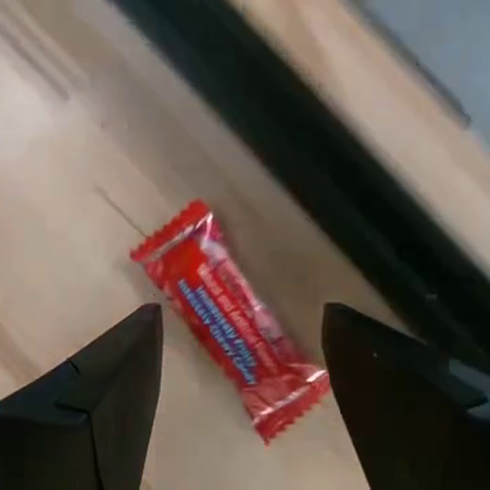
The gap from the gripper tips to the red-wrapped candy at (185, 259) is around two centimetres.
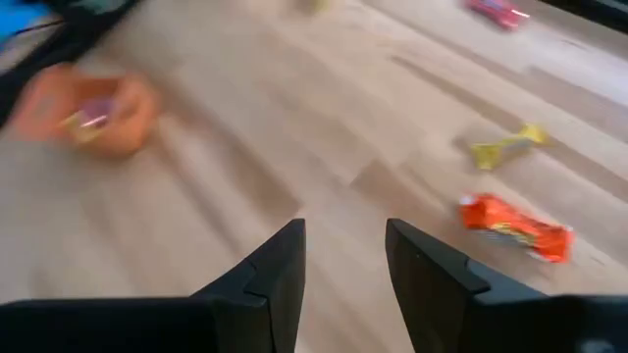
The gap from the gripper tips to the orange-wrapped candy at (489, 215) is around nineteen centimetres.
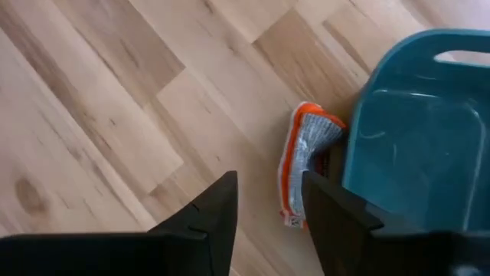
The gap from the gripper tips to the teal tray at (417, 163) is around eleven centimetres.
